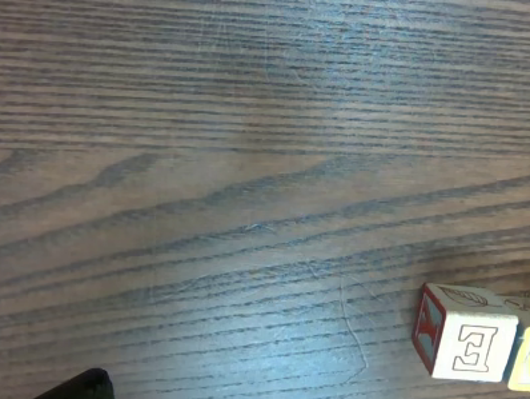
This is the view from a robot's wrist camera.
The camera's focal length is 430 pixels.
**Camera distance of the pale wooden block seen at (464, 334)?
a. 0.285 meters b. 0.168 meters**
b

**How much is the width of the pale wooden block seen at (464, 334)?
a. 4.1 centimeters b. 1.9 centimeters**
a

